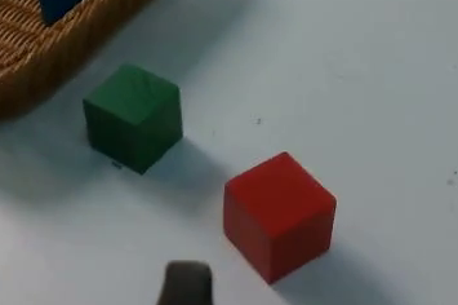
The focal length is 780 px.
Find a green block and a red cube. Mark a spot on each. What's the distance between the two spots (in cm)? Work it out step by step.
Green block: at (133, 110), depth ≈ 53.0 cm
Red cube: at (279, 212), depth ≈ 46.0 cm
Gap across the image ≈ 10.6 cm
Depth gap = 53.0 − 46.0 = 7.0 cm
Distance = √(gap across the image² + depth gap²) = √(10.6² + 7.0²) = 12.7 cm
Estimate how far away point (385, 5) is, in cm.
68.8
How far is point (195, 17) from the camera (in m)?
0.689
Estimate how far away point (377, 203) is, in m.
0.526
